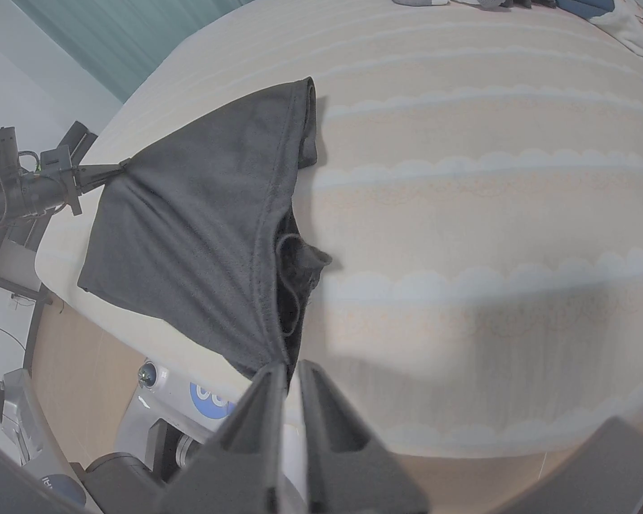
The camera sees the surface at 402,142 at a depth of 0.150 metres.
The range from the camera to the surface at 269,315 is 0.111 metres.
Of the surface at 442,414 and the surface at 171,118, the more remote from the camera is the surface at 171,118.
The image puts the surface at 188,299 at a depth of 0.137 metres.
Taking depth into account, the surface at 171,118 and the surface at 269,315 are 0.414 metres apart.
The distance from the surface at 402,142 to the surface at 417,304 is 0.109 metres.
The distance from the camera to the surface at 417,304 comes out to 0.113 metres.
